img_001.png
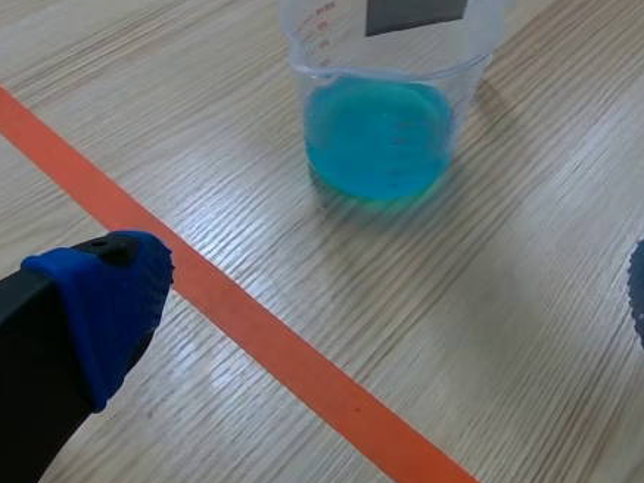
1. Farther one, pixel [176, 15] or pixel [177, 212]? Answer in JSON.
{"result": "pixel [176, 15]"}
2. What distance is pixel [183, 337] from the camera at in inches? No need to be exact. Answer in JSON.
{"result_in": 10}
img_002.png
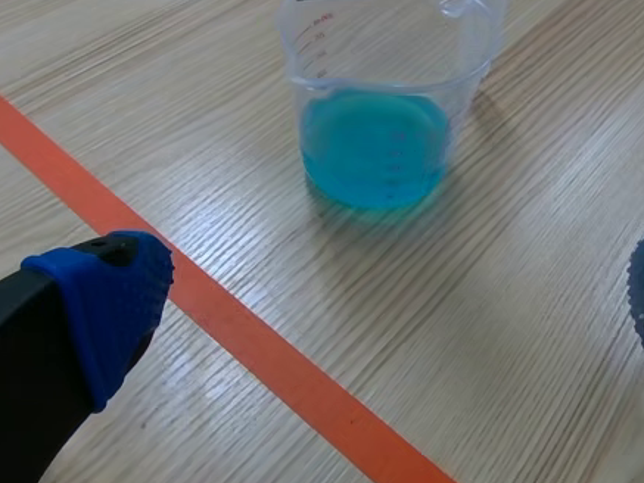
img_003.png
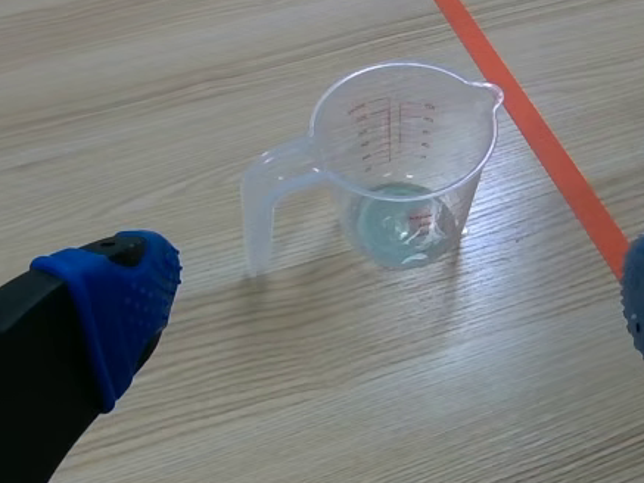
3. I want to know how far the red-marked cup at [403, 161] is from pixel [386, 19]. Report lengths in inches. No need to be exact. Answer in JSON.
{"result_in": 7}
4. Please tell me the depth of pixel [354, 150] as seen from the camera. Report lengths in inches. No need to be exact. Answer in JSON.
{"result_in": 14}
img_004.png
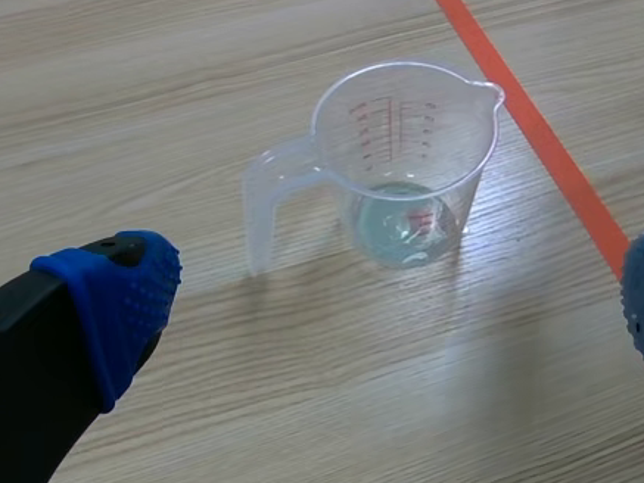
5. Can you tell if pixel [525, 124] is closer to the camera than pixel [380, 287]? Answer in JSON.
{"result": false}
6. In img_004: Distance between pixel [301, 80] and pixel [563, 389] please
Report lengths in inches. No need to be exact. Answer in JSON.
{"result_in": 11}
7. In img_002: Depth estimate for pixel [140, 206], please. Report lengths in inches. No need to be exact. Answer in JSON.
{"result_in": 12}
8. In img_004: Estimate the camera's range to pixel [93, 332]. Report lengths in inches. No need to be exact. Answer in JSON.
{"result_in": 4}
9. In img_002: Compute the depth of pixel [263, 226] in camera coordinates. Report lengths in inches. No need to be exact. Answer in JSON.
{"result_in": 11}
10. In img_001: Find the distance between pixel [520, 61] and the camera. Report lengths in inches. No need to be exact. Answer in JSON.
{"result_in": 14}
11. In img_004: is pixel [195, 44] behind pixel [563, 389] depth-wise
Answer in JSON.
{"result": true}
